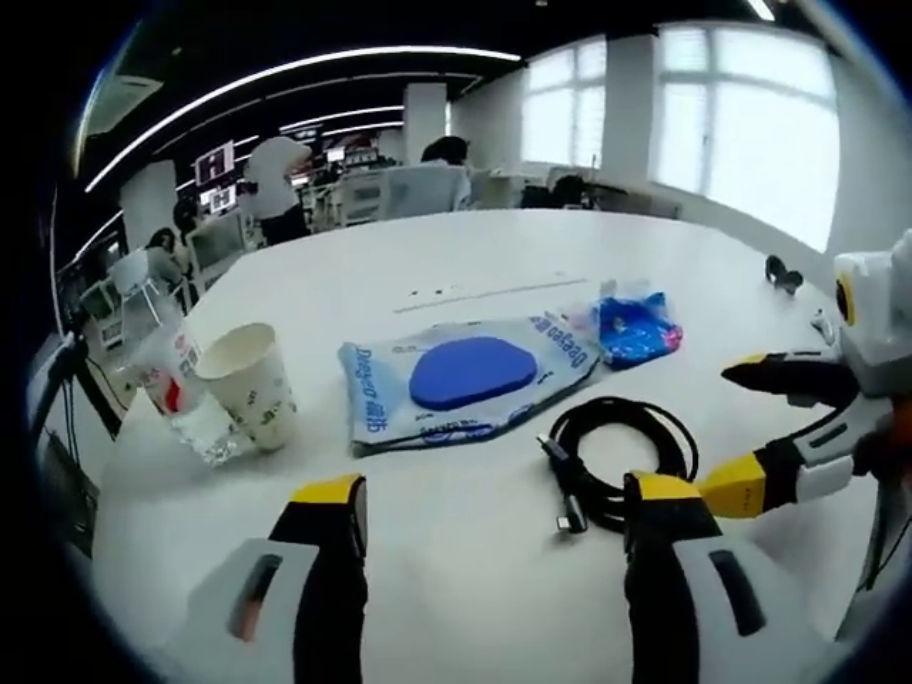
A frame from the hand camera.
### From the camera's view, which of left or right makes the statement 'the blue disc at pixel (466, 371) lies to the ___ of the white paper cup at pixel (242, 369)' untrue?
left

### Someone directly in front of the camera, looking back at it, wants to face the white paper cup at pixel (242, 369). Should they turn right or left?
right

